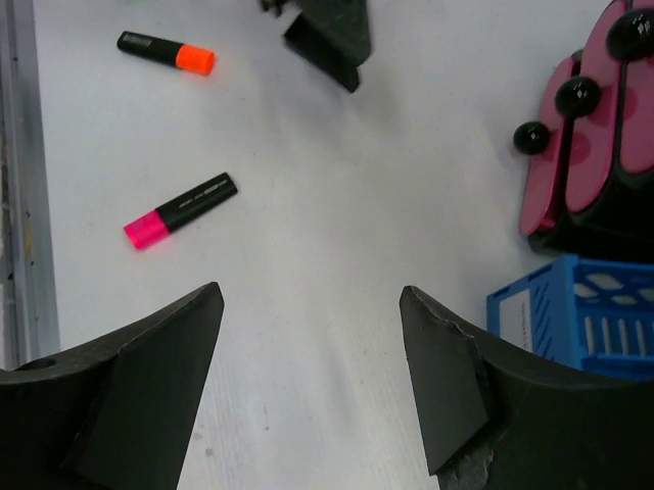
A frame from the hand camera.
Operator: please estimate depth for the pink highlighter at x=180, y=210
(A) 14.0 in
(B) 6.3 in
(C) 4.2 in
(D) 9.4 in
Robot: A
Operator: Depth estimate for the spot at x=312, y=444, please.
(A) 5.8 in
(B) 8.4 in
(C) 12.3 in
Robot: C
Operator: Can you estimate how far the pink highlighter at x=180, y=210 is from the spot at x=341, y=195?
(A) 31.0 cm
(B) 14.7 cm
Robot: B
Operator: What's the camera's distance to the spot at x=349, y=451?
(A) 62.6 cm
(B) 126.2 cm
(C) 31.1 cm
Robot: C
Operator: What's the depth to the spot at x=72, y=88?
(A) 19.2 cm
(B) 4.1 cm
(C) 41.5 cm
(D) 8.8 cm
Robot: C
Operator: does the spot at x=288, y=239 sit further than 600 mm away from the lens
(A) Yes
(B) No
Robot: B
